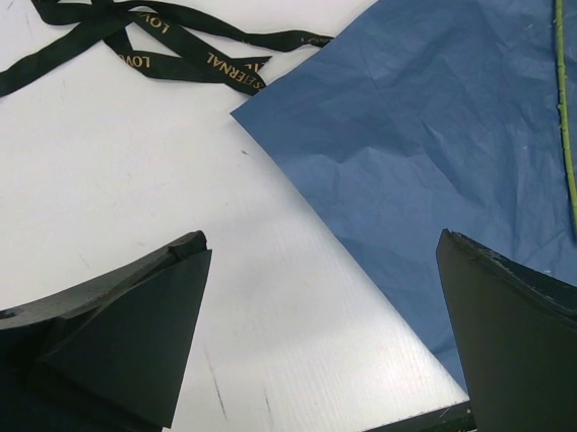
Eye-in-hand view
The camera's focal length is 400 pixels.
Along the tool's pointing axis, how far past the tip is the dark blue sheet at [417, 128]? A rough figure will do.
~0.19 meters.
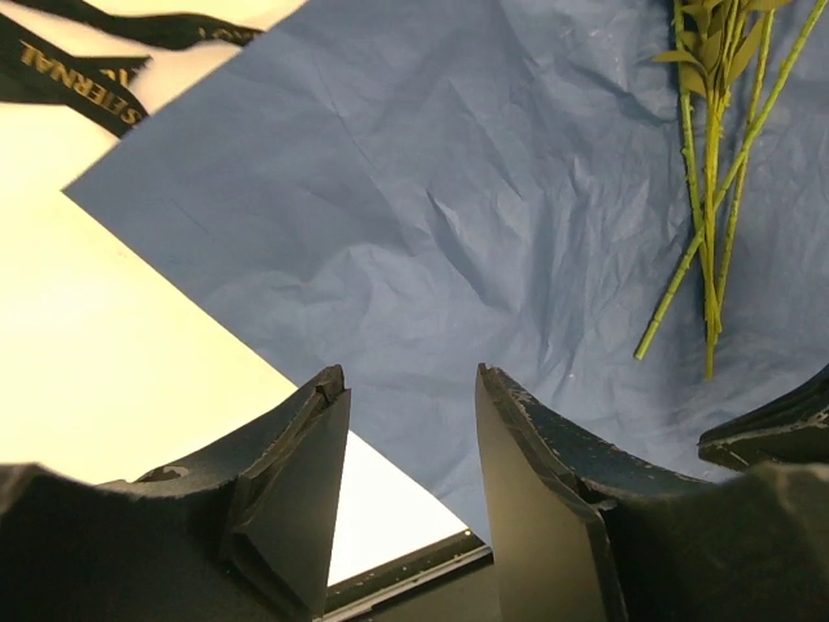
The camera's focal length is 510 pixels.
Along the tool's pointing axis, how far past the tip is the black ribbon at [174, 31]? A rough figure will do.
~0.21 meters.
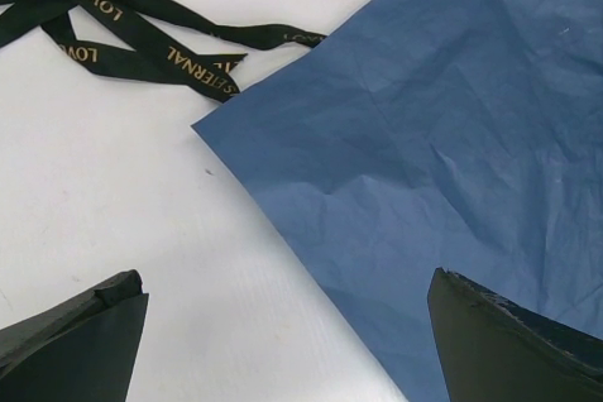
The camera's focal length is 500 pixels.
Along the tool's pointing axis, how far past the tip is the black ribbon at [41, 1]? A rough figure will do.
~0.31 meters.
